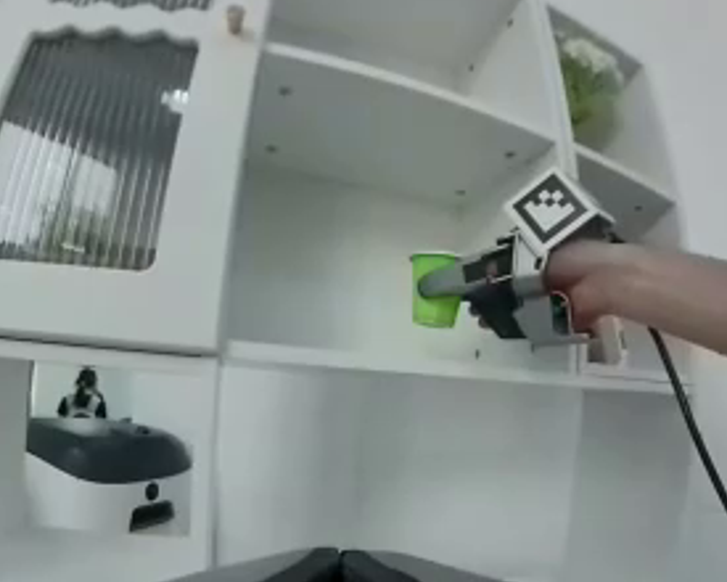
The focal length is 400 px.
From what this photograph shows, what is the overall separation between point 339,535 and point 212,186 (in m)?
1.010

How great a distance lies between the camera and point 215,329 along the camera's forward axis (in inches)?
12.11

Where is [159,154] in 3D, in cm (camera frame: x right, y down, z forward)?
(-18.0, -12.7, 33.1)

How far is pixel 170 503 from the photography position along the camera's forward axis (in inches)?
39.80

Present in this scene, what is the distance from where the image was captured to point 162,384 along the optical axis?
1.428 m

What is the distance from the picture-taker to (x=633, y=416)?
630 millimetres

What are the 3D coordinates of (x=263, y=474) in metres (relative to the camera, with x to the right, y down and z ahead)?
(-0.322, 0.589, 1.167)

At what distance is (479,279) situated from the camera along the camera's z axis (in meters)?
0.399

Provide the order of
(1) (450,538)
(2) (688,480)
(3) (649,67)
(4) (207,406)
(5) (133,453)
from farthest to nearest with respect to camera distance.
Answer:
(5) (133,453) > (1) (450,538) > (3) (649,67) > (2) (688,480) > (4) (207,406)

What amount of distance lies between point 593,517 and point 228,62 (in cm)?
92.3

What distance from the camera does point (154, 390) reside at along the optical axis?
4.737 feet

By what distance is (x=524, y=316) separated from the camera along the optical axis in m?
0.381

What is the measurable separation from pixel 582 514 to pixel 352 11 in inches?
41.23

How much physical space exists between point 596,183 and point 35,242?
0.729 m

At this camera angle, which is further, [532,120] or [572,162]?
[532,120]

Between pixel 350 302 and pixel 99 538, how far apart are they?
1.655 feet

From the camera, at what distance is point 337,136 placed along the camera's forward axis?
0.545 metres

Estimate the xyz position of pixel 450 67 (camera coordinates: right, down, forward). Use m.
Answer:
(0.183, -0.466, 0.792)

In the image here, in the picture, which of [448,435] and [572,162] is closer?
[572,162]

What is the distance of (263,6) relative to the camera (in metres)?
0.389

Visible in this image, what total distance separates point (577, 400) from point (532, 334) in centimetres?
51.2

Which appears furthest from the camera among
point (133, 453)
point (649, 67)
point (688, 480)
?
point (133, 453)

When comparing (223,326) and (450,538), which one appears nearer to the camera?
(223,326)
